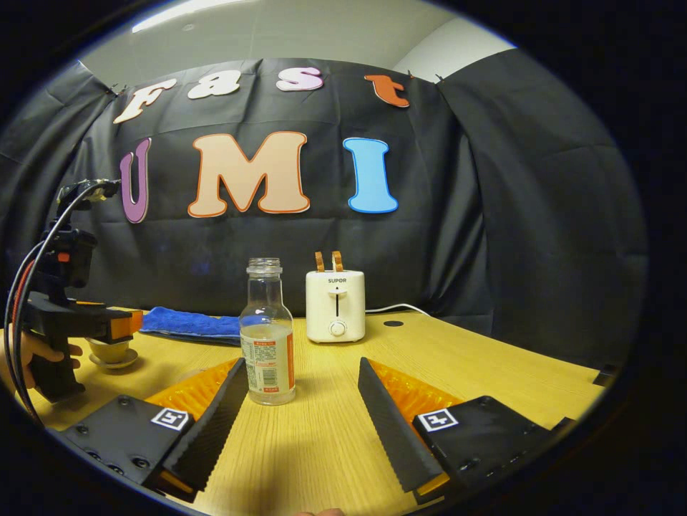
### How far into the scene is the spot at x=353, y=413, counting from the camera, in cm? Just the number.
21

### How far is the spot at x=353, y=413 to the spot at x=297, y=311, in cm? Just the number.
50

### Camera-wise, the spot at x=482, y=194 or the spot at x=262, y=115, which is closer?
spot at x=262, y=115

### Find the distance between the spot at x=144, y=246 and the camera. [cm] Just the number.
55

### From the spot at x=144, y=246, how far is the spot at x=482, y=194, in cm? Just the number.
126

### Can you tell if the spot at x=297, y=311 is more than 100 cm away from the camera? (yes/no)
no

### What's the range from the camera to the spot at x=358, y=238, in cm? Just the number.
70

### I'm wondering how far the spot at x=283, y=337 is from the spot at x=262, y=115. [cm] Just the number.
83

